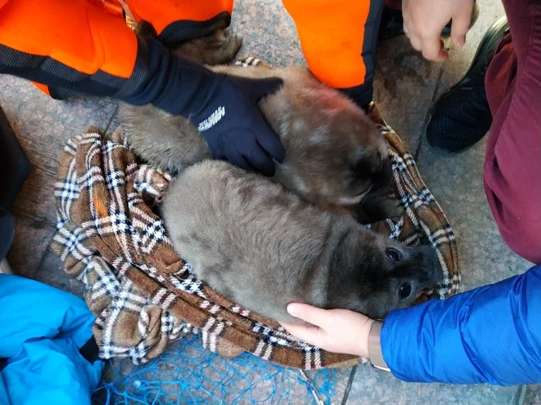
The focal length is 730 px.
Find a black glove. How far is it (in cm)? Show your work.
Location: (211, 106)
Edges: (138, 56), (284, 155)
Size in the image = √((284 − 138)² + (155 − 56)²) = 176 px
Real size ≈ 28.6 cm
Depth = focal length × real size / size in the image = 730 × 28.6 / 176 = 118.6 cm
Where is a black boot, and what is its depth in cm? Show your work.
Location: (467, 100)
Edges: (445, 148), (504, 17)
Size in the image = √((504 − 445)² + (148 − 17)²) = 144 px
Real size ≈ 26.9 cm
Depth = focal length × real size / size in the image = 730 × 26.9 / 144 = 136.4 cm
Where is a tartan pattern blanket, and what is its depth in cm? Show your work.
Location: (164, 281)
Edges: (52, 247), (457, 271)
Size in the image = √((457 − 52)² + (271 − 247)²) = 406 px
Real size ≈ 72.3 cm
Depth = focal length × real size / size in the image = 730 × 72.3 / 406 = 130.0 cm
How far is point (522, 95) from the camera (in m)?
0.992
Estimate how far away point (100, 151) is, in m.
1.355
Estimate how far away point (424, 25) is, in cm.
114.8
